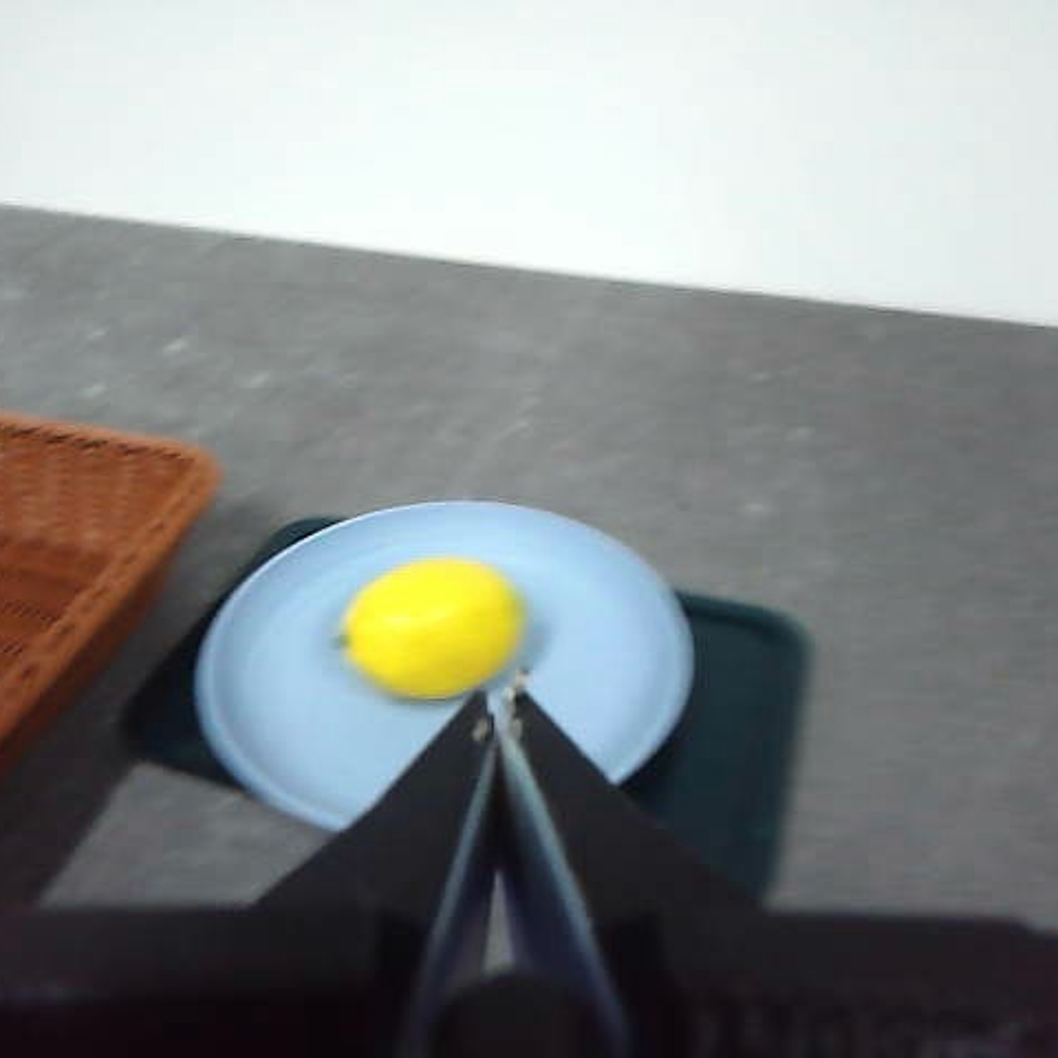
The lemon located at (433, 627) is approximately 7 centimetres in width.
